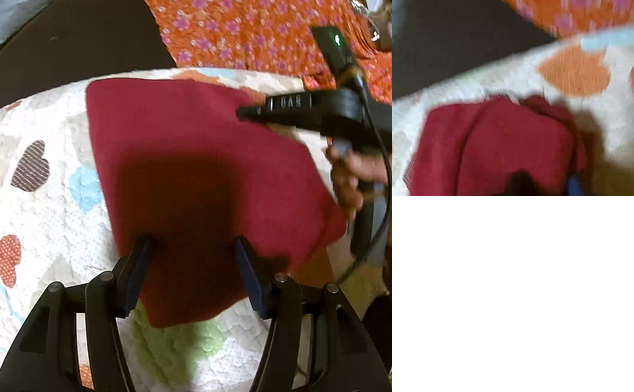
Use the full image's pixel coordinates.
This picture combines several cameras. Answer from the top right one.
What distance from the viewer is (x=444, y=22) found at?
1.086ft

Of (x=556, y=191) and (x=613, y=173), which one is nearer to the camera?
(x=556, y=191)

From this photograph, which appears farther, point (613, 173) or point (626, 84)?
point (626, 84)

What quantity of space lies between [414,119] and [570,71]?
1.102 feet

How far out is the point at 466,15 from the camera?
0.31 meters

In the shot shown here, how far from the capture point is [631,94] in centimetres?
16.9

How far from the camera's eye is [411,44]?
39.4cm

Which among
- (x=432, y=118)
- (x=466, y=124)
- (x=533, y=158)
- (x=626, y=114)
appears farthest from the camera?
(x=432, y=118)

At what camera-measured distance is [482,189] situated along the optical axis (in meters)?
0.14

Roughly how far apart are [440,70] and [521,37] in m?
0.21

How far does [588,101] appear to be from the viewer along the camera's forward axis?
19.2 centimetres

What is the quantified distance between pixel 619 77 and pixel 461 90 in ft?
0.86

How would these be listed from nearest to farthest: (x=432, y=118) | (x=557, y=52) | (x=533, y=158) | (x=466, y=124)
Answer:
1. (x=533, y=158)
2. (x=466, y=124)
3. (x=432, y=118)
4. (x=557, y=52)

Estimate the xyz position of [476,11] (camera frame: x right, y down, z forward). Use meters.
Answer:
(-0.065, -0.147, 0.304)

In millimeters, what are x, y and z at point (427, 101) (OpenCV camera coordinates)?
(-190, 3, 403)

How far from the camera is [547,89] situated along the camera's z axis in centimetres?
23.0

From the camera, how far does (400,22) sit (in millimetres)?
355

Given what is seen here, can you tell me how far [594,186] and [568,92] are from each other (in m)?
0.11

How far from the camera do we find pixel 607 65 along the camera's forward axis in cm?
20.8

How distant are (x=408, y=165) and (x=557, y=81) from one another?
304 mm

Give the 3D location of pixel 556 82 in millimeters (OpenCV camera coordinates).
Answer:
(52, -19, 231)

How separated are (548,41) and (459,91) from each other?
0.590 feet

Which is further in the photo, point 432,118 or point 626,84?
point 432,118
